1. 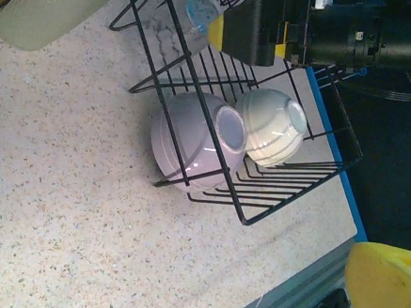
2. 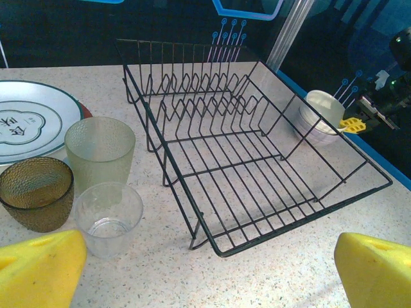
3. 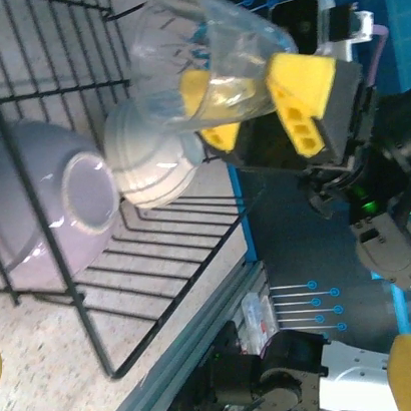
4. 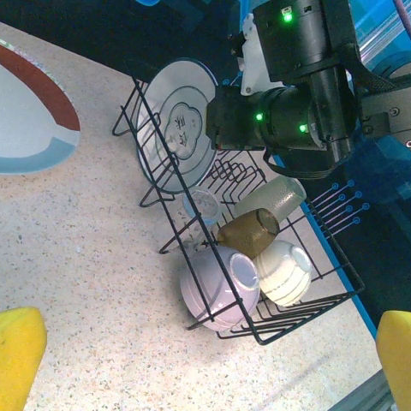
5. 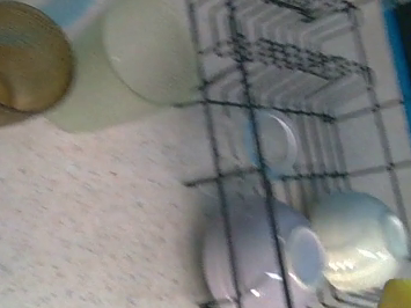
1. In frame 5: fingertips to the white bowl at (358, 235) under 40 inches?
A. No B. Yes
B. Yes
